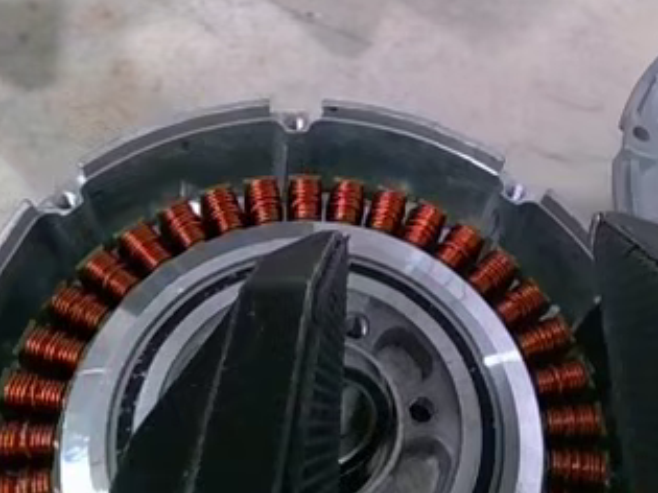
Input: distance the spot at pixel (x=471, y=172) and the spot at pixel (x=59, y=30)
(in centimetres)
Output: Roughly 8.7 centimeters.
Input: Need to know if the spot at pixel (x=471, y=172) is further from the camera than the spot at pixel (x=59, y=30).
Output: No.
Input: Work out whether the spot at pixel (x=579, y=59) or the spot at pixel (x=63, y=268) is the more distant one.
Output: The spot at pixel (x=579, y=59).
